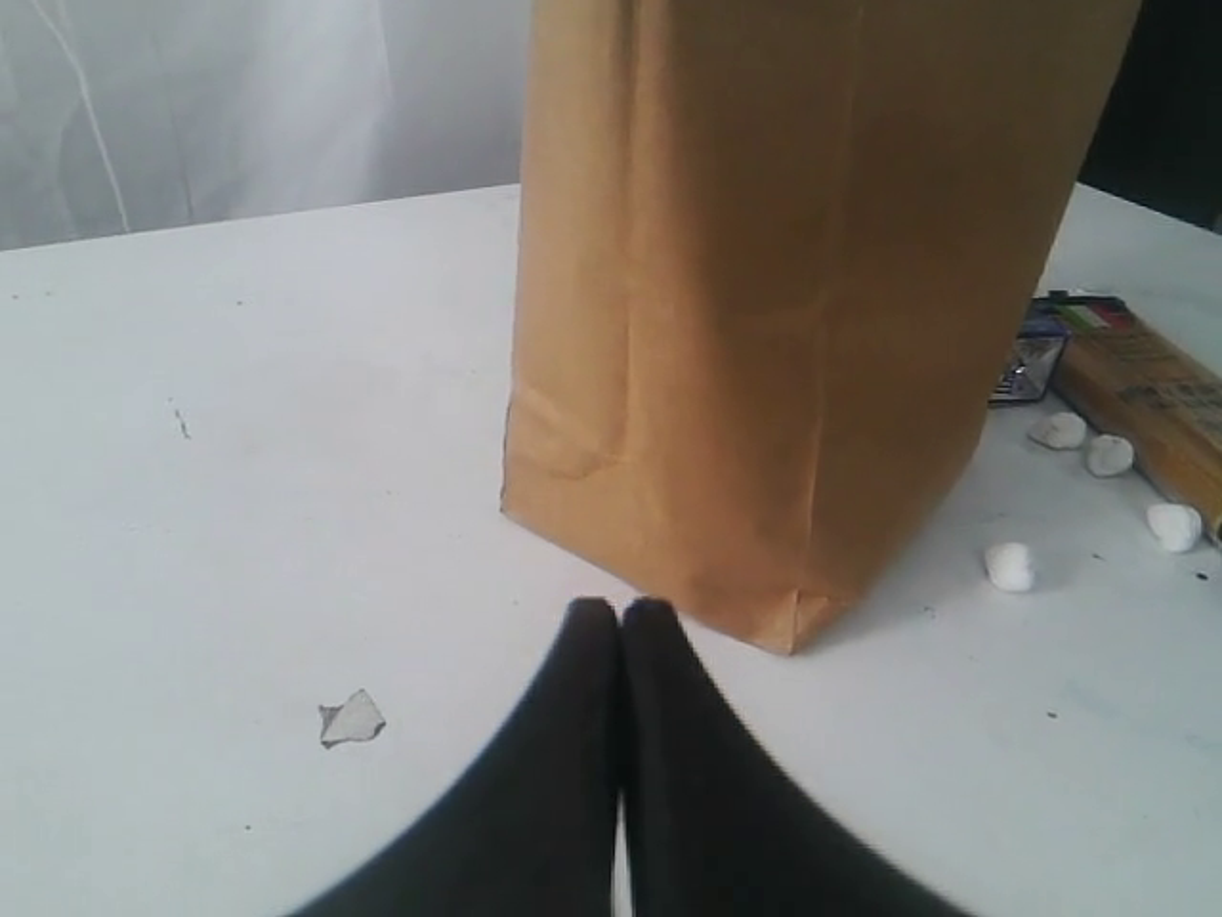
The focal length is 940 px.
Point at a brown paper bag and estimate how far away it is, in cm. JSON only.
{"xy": [795, 201], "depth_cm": 28.2}
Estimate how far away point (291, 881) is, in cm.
27.1
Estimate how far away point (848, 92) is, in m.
0.272
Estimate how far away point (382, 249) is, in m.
0.662
